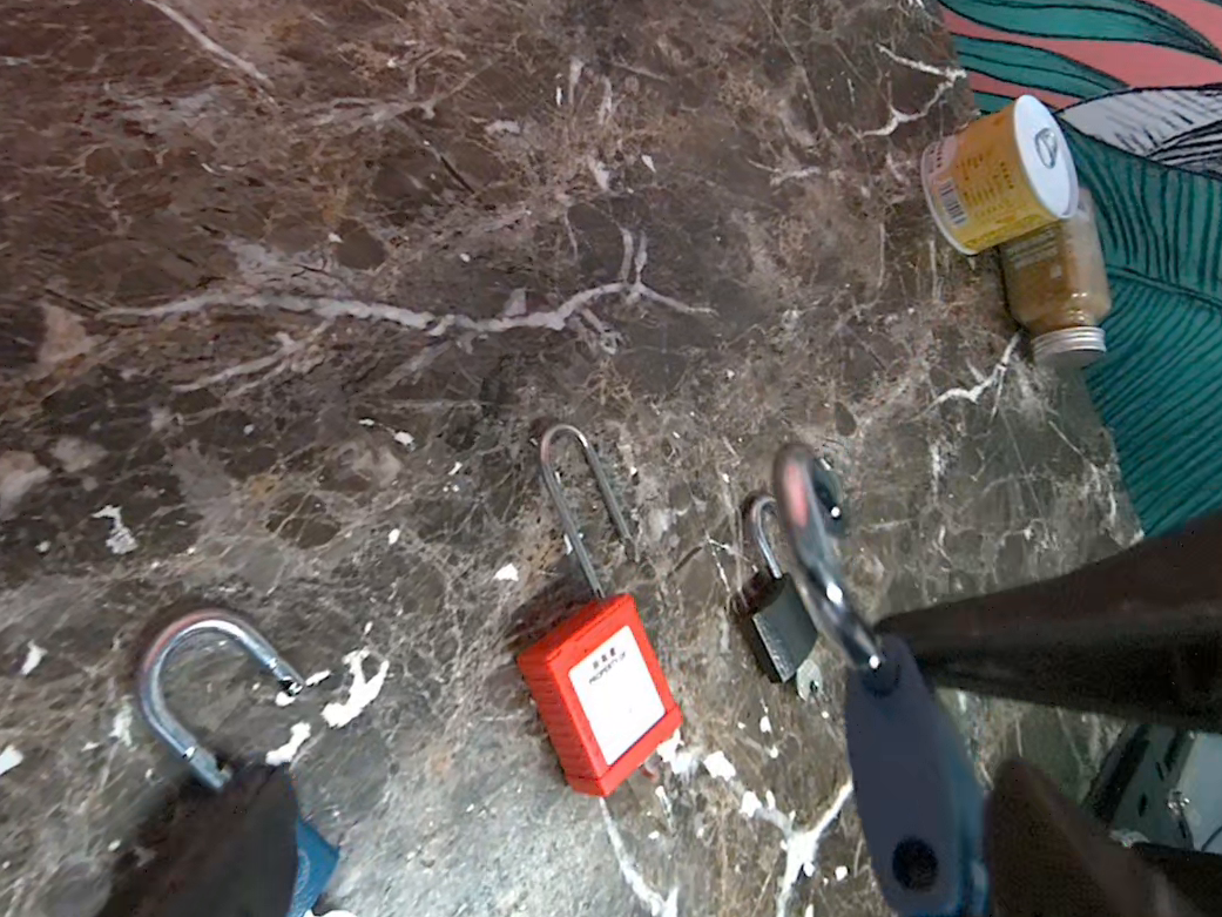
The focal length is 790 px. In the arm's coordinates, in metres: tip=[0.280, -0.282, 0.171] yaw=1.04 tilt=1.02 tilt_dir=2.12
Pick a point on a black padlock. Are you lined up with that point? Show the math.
Black padlock: pixel (784, 633)
Spot straight below the gripper: (261, 749)
Gap right in the image ≈ 0.192 m
Gap up in the image ≈ 0.032 m
Image right, in the arm's axes = (cos(yaw), sin(yaw)) = (cos(1.04), sin(1.04)) = (0.506, 0.862)
Image up, in the arm's axes = (-sin(yaw), cos(yaw)) = (-0.862, 0.506)
Move = gap right × image right + gap up × image up = 0.192 × (0.506, 0.862) + 0.032 × (-0.862, 0.506) = (0.070, 0.182) m
New position = tip + move = (0.280, -0.282) + (0.070, 0.182) = (0.350, -0.100) m
Distance to move = √(0.070² + 0.182²) = 0.195 m
Lined up (within 0.02 m)? 0.195 ≥ 0.02, so no
